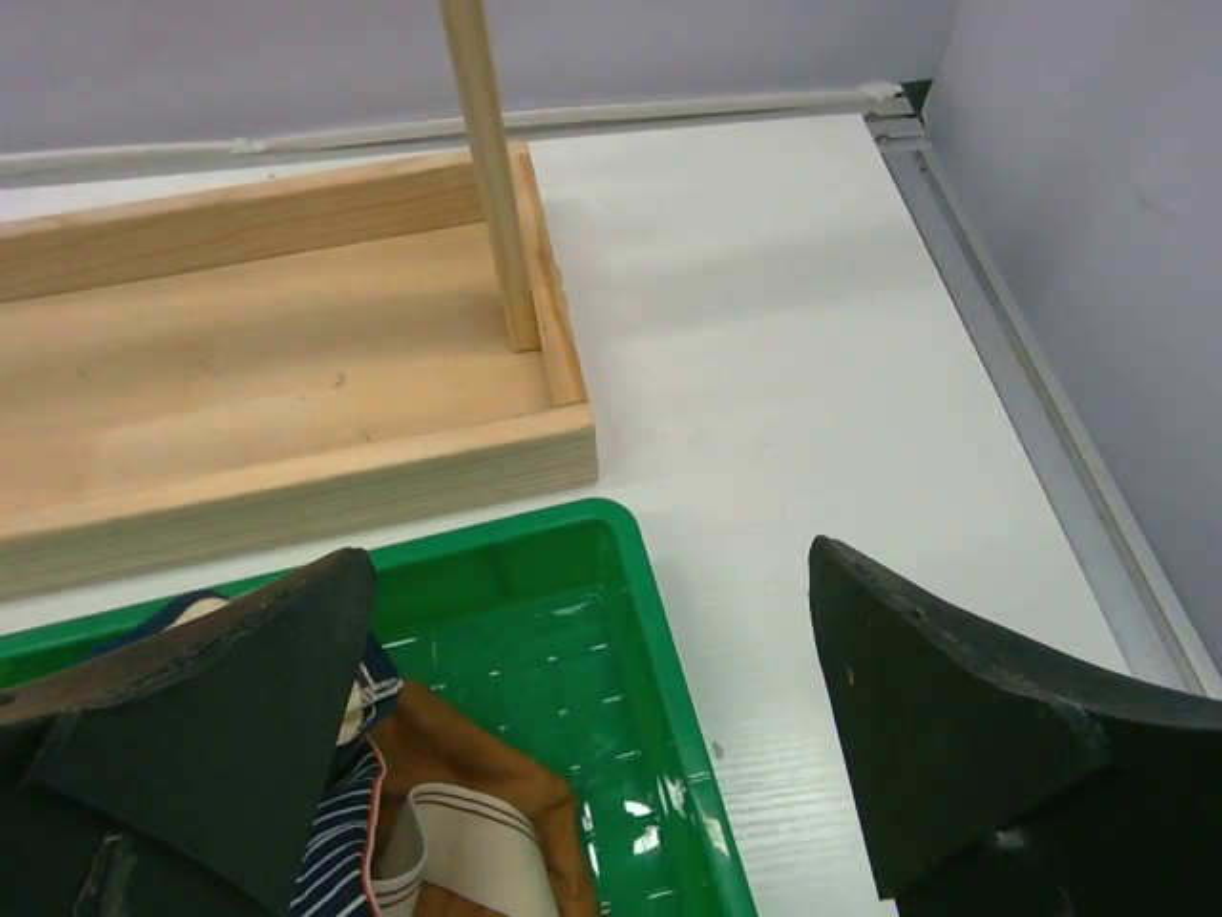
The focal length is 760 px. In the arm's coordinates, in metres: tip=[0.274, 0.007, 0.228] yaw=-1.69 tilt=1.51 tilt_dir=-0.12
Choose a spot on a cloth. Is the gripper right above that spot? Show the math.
Cloth: pixel (426, 740)
Where the gripper would land: (629, 803)
Gap right in the image ≈ -0.083 m
Gap up in the image ≈ 0.022 m
Image right, in the arm's axes = (cos(yaw), sin(yaw)) = (cos(-1.69), sin(-1.69)) = (-0.119, -0.993)
Image up, in the arm's axes = (-sin(yaw), cos(yaw)) = (0.993, -0.119)
Move = gap right * image right + gap up * image up = -0.083 * (-0.119, -0.993) + 0.022 * (0.993, -0.119) = (0.032, 0.080) m
New position = tip + move = (0.274, 0.007) + (0.032, 0.080) = (0.306, 0.087) m
Distance to move = sqrt(0.032^2 + 0.080^2) = 0.086 m
Lined up (within 0.02 m)? 0.086 >= 0.02, so no
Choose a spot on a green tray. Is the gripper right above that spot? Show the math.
Green tray: pixel (527, 616)
Where the gripper would land: (629, 803)
Gap right in the image ≈ -0.046 m
Gap up in the image ≈ 0.084 m
Image right, in the arm's axes = (cos(yaw), sin(yaw)) = (cos(-1.69), sin(-1.69)) = (-0.119, -0.993)
Image up, in the arm's axes = (-sin(yaw), cos(yaw)) = (0.993, -0.119)
Move = gap right * image right + gap up * image up = -0.046 * (-0.119, -0.993) + 0.084 * (0.993, -0.119) = (0.089, 0.036) m
New position = tip + move = (0.274, 0.007) + (0.089, 0.036) = (0.363, 0.043) m
Distance to move = sqrt(0.089^2 + 0.036^2) = 0.096 m
Lined up (within 0.02 m)? 0.096 >= 0.02, so no
